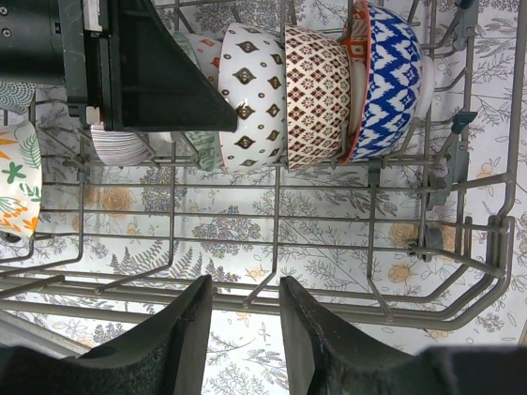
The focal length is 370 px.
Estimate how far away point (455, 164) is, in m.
0.277
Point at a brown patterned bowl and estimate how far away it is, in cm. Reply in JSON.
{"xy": [317, 66], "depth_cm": 25.0}
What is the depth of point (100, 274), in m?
0.431
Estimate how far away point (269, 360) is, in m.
0.396
